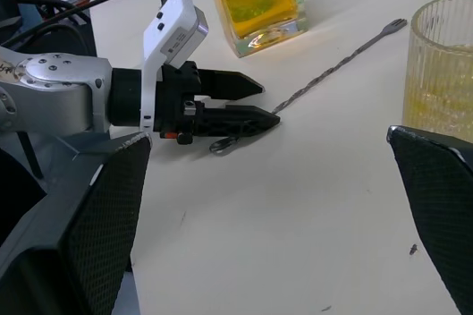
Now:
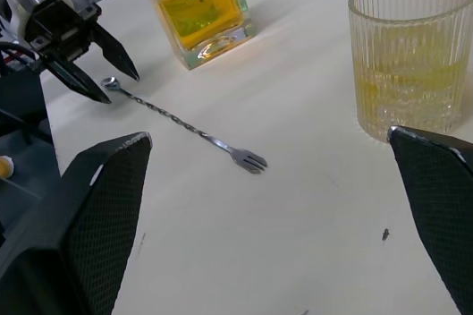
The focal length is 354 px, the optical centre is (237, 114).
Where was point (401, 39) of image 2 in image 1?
[461, 66]
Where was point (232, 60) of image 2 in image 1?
[282, 53]
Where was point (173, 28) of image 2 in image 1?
[228, 15]
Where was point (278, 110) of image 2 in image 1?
[322, 111]
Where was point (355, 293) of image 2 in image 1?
[376, 299]
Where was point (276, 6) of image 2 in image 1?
[331, 1]
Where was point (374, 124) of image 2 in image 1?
hidden
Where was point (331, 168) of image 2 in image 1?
[368, 177]
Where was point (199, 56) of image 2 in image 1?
[250, 45]
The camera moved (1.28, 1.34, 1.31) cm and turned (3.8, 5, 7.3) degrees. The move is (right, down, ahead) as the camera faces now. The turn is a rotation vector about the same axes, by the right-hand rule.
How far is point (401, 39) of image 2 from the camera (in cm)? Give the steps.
In image 1: (461, 66)
Lens distortion: small
With the camera's turn undone = (461, 66) rotated by (-3.8, -5, -7.3) degrees = (412, 67)
Disparity in y = 67 - 39 = 28 px
Pixels from centre = 67 - 114 = -47 px
Depth = (focal length * move down - pixels from centre * move ahead) / disparity = (354 * 1.34 - (-47) * 1.31) / 28 = (474.36 - (-61.57)) / 28 = 535.93 / 28 = 19.1 cm
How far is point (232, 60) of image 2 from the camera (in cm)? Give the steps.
In image 1: (282, 53)
Lens distortion: small
With the camera's turn undone = (282, 53) rotated by (-3.8, -5, -7.3) degrees = (244, 74)
Disparity in y = 74 - 60 = 14 px
Pixels from centre = 74 - 114 = -40 px
Depth = (focal length * move down - pixels from centre * move ahead) / disparity = (354 * 1.34 - (-40) * 1.31) / 14 = (474.36 - (-52.4)) / 14 = 526.76 / 14 = 37.6 cm
